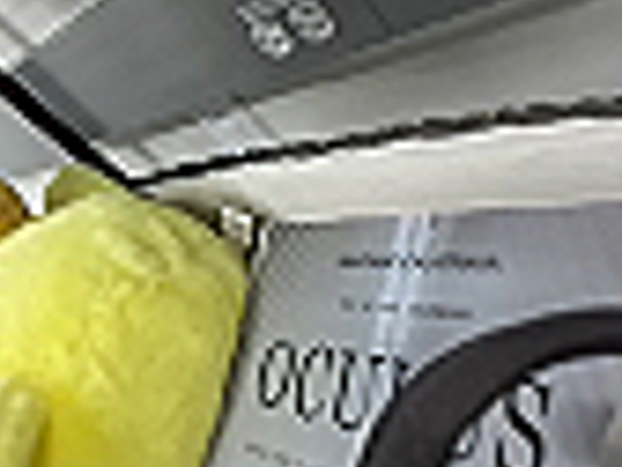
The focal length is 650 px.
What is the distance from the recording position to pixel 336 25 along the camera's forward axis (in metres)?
0.429

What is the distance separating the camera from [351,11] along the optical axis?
415 millimetres

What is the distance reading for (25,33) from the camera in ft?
2.148

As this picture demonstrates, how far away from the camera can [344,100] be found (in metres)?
0.565
